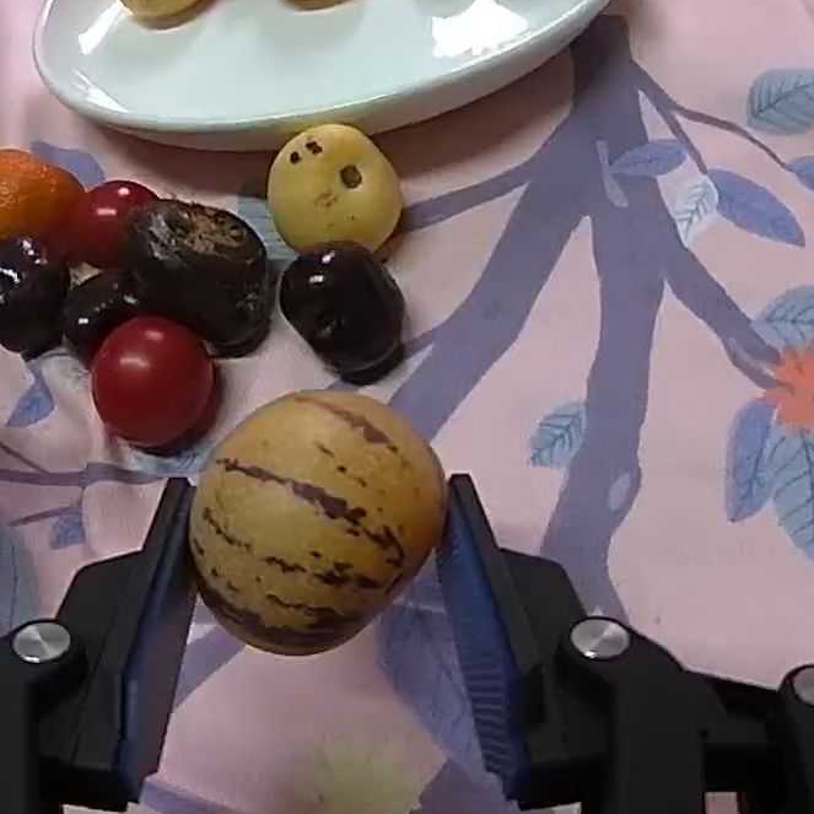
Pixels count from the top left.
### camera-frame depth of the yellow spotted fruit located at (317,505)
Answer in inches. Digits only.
3.8

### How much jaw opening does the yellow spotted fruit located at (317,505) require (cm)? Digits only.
3.9

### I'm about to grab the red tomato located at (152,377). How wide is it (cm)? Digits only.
3.2

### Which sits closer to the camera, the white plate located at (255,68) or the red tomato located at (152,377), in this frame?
red tomato

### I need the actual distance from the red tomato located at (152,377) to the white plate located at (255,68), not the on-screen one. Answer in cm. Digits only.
14.9

